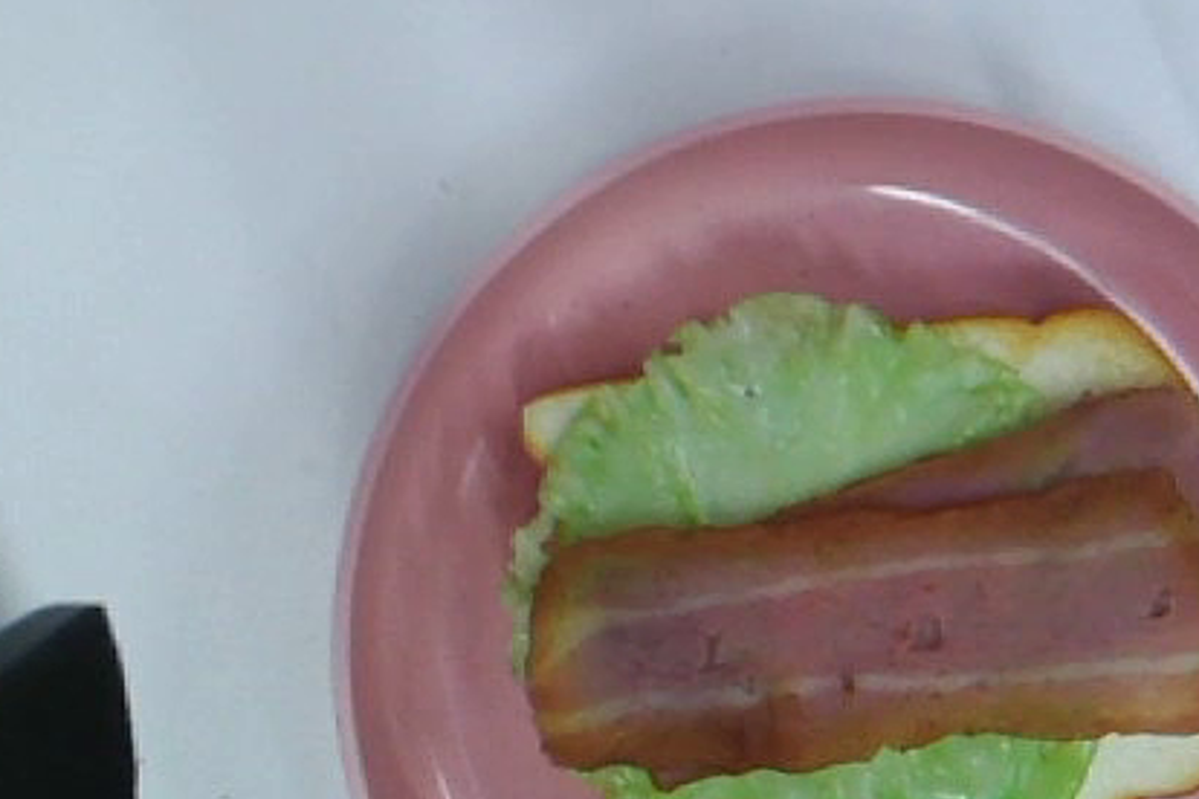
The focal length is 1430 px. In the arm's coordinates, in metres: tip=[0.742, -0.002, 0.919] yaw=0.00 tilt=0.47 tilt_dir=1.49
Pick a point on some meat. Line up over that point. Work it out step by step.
Meat: at (792, 644)
Going straight down, the gripper lands at: (640, 574)
Offset right in the image ≈ 0.028 m
Offset up in the image ≈ -0.012 m
Image right, in the arm's axes = (cos(yaw), sin(yaw)) = (cos(0.00), sin(0.00)) = (1.000, 0.000)
Image up, in the arm's axes = (-sin(yaw), cos(yaw)) = (0.000, 1.000)
Move = offset right × image right + offset up × image up = 0.028 × (1.000, 0.000) + (-0.012) × (0.000, 1.000) = (0.028, -0.012) m
Goal = tip + move = (0.742, -0.002) + (0.028, -0.012) = (0.770, -0.014) m
Length of the move = √(0.028² + (-0.012)²) = 0.030 m
Lined up before the move (within 0.02 m)? 0.030 ≥ 0.02, so no
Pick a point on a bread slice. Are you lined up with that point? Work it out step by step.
Bread slice: at (1081, 354)
Going straight down, the gripper lands at: (640, 574)
Offset right in the image ≈ 0.087 m
Offset up in the image ≈ 0.043 m
Image right, in the arm's axes = (cos(yaw), sin(yaw)) = (cos(0.00), sin(0.00)) = (1.000, 0.000)
Image up, in the arm's axes = (-sin(yaw), cos(yaw)) = (0.000, 1.000)
Move = offset right × image right + offset up × image up = 0.087 × (1.000, 0.000) + 0.043 × (0.000, 1.000) = (0.087, 0.043) m
Goal = tip + move = (0.742, -0.002) + (0.087, 0.043) = (0.829, 0.041) m
Length of the move = √(0.087² + 0.043²) = 0.097 m
Lined up (within 0.02 m)? 0.097 ≥ 0.02, so no
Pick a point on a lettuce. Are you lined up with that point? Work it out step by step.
Lettuce: at (777, 400)
Going straight down, the gripper lands at: (640, 574)
Offset right in the image ≈ 0.025 m
Offset up in the image ≈ 0.033 m
Image right, in the arm's axes = (cos(yaw), sin(yaw)) = (cos(0.00), sin(0.00)) = (1.000, 0.000)
Image up, in the arm's axes = (-sin(yaw), cos(yaw)) = (0.000, 1.000)
Move = offset right × image right + offset up × image up = 0.025 × (1.000, 0.000) + 0.033 × (0.000, 1.000) = (0.025, 0.033) m
Goal = tip + move = (0.742, -0.002) + (0.025, 0.033) = (0.767, 0.031) m
Length of the move = √(0.025² + 0.033²) = 0.041 m
Lined up (within 0.02 m)? 0.041 ≥ 0.02, so no
